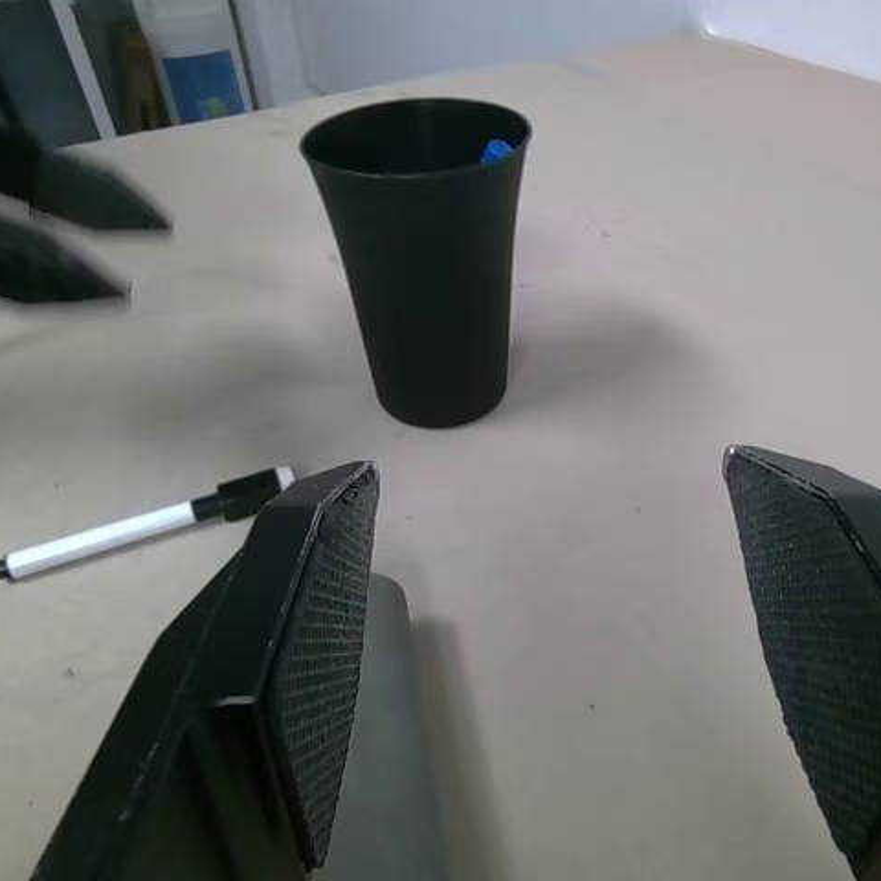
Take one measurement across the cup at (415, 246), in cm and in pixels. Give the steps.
Actual span ≈ 13.1 cm
Endpoints: (415, 100), (415, 424)
Span in pixels = 424 - 100 = 324 px
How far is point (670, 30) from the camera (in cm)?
87.2
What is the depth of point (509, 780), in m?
0.191
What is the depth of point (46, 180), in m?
0.273
